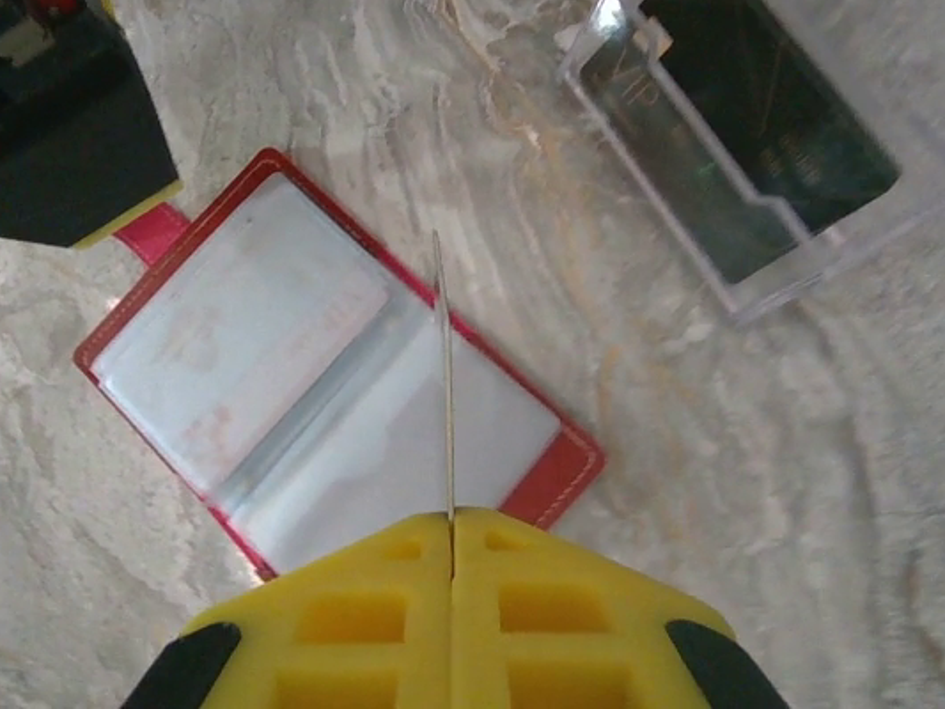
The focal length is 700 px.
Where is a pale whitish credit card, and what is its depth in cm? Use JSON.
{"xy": [242, 328], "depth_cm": 23.2}
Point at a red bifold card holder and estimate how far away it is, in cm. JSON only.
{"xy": [270, 355], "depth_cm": 22.9}
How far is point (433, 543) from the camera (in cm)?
8.0
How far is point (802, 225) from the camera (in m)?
0.194
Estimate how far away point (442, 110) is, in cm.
24.5
